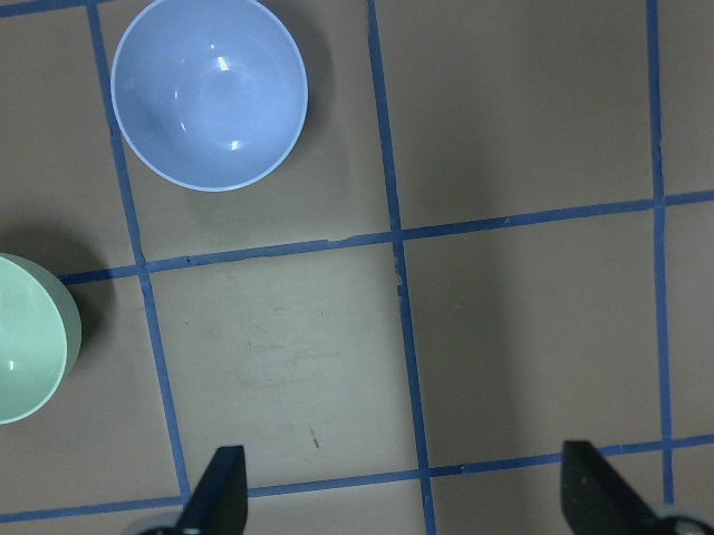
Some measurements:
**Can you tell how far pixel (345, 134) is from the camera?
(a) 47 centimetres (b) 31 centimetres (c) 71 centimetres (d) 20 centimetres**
(a)

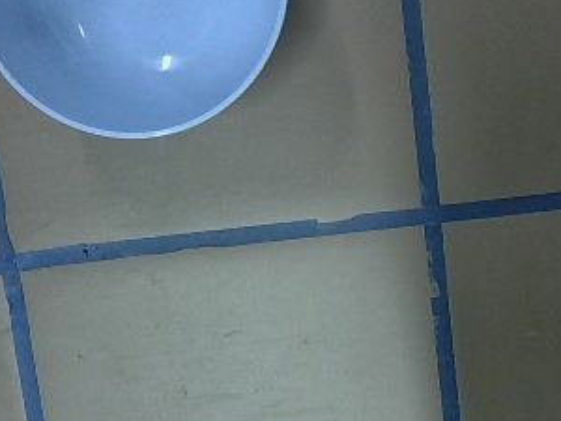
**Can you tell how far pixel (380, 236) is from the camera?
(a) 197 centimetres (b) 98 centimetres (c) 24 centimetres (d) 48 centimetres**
(d)

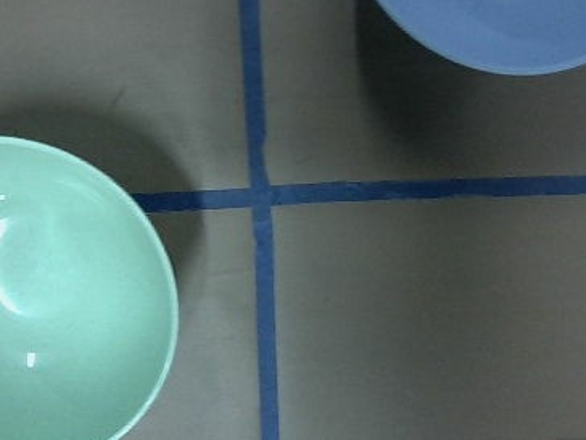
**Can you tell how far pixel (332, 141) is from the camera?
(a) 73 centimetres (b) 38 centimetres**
(b)

